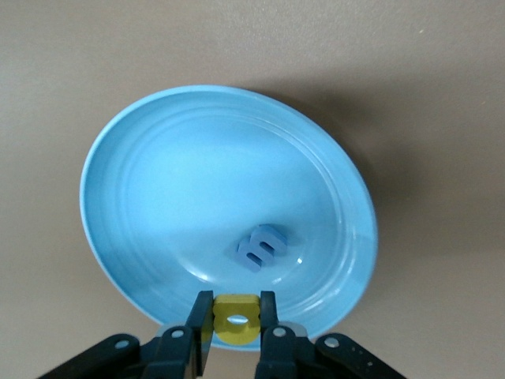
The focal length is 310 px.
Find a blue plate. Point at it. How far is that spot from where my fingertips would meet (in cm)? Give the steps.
Where the fingertips would meet: pixel (235, 308), depth ≈ 16.4 cm
Blue plate: pixel (158, 142), depth ≈ 19.8 cm
Forward = object depth - fingertip depth = 19.8 - 16.4 = 3.4 cm
Right of the fingertips ≈ -5.2 cm
Down from the fingertips ≈ -9.5 cm
Straight-line distance = √(forward² + right² + down²) = √(3.4² + (-5.2)² + (-9.5)²) = 11.4 cm
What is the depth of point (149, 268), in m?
0.241
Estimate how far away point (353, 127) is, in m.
0.181
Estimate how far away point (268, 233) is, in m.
0.207
